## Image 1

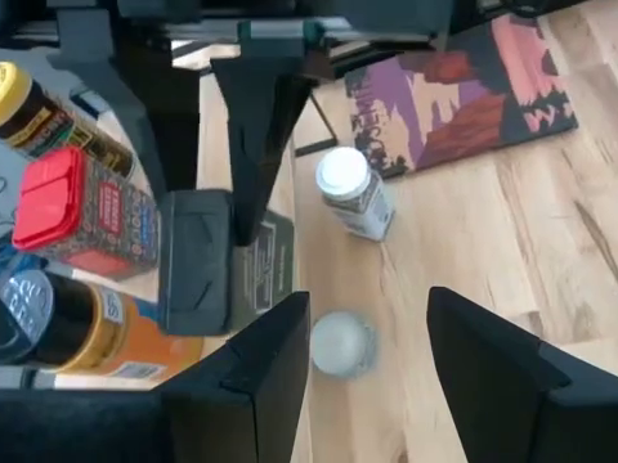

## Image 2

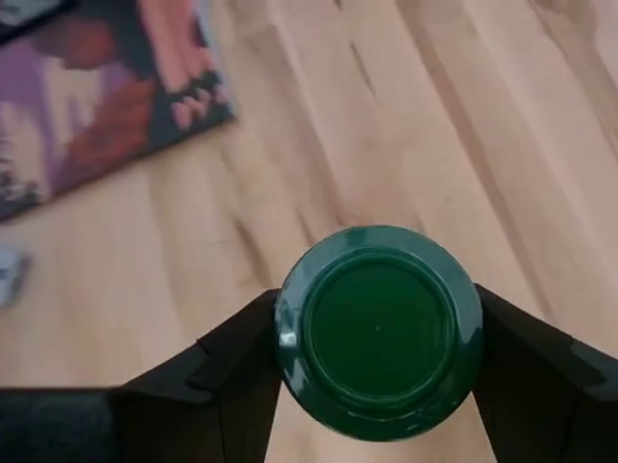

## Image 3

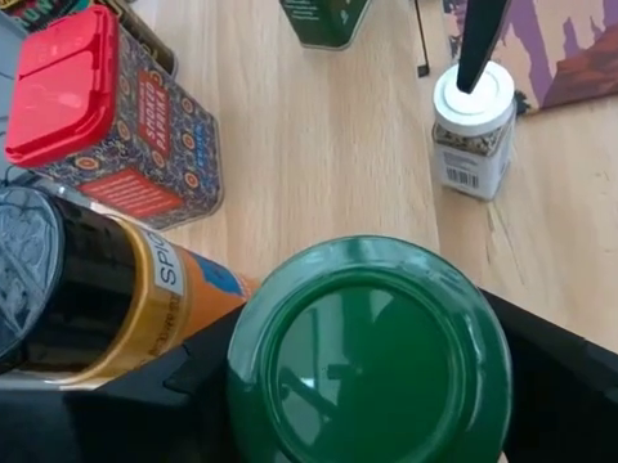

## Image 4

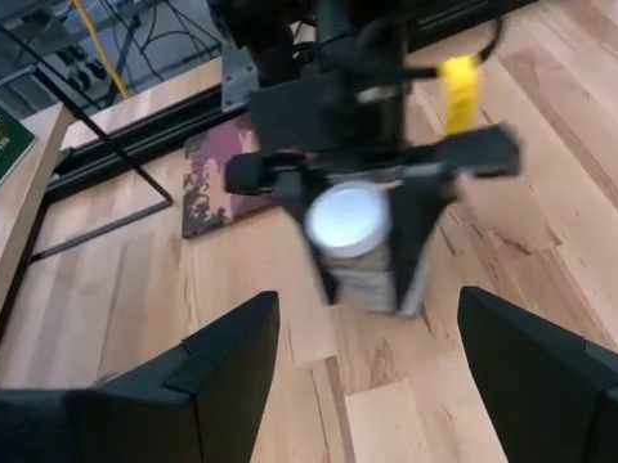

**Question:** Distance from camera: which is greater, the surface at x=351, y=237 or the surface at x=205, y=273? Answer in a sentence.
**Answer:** That would be the surface at x=205, y=273.

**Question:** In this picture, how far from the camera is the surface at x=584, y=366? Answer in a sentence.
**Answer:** I'd say 6.1 centimeters.

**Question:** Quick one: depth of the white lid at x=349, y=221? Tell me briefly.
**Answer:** Looks like 23.6 centimeters.

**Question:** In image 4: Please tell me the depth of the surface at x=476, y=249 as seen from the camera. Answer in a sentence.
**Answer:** The depth is 30.5 centimeters.

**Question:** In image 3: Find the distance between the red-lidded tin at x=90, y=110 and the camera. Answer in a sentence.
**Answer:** It's about 15.2 centimeters away.

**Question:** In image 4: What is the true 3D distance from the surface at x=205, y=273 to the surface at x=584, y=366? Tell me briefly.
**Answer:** Around 36.3 centimeters.

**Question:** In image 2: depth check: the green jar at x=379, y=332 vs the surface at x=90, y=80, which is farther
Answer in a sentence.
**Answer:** The surface at x=90, y=80 lies farther out.

